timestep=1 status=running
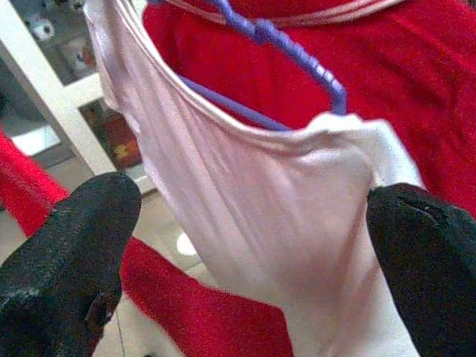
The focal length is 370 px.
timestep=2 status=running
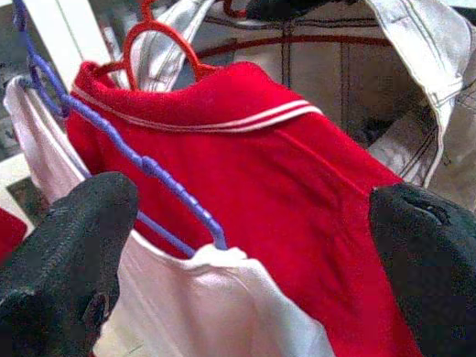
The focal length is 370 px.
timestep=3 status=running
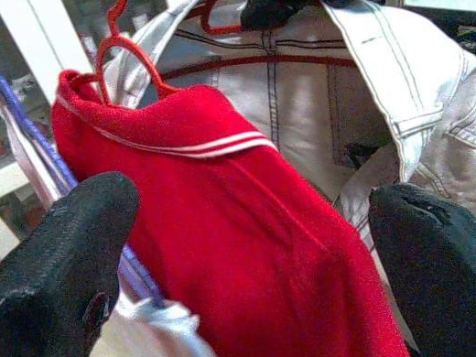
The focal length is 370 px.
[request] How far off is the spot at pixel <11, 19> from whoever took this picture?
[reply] 72.8cm.
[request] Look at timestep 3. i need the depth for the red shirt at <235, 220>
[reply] 21.0cm.
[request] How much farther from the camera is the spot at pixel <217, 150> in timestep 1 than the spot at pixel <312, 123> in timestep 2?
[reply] 5.6cm.
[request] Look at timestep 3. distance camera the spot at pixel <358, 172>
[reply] 34.6cm.
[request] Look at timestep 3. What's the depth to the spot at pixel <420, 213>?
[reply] 8.1cm.
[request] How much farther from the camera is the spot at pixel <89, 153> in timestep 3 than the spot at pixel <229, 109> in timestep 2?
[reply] 6.4cm.
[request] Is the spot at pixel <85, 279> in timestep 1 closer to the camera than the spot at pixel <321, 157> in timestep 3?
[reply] Yes.
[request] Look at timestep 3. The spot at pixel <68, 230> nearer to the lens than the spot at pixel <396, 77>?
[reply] Yes.
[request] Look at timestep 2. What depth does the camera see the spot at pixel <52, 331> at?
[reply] 6.1cm.
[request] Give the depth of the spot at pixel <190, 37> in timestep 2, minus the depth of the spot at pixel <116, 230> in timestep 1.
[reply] 20.9cm.
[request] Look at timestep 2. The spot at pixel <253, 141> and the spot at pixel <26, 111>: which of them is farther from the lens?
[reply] The spot at pixel <26, 111>.
